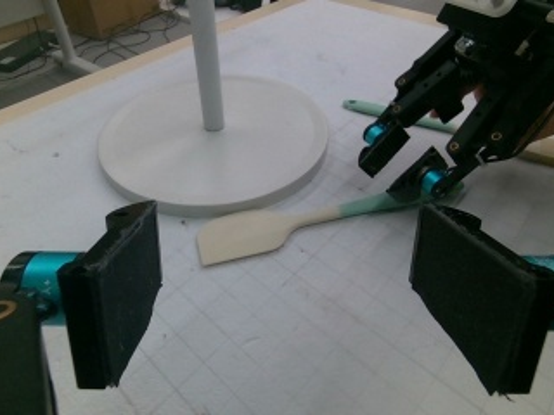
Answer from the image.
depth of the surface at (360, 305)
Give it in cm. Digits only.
23.0
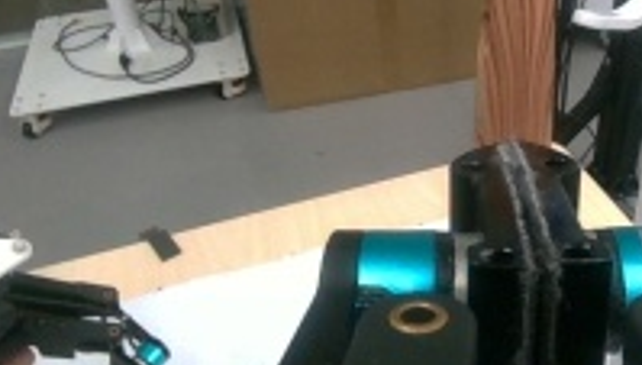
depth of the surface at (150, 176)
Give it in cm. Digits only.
190.8
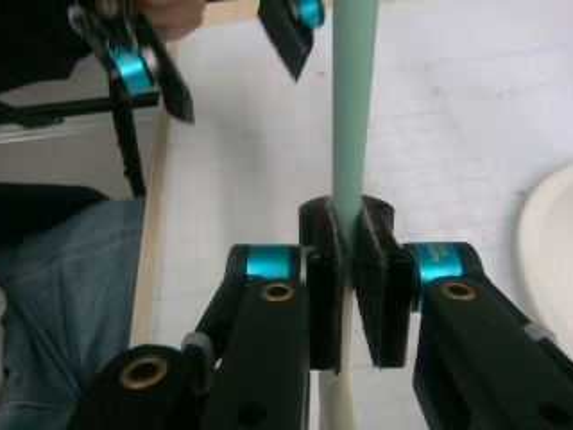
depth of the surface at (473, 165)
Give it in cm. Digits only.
28.8
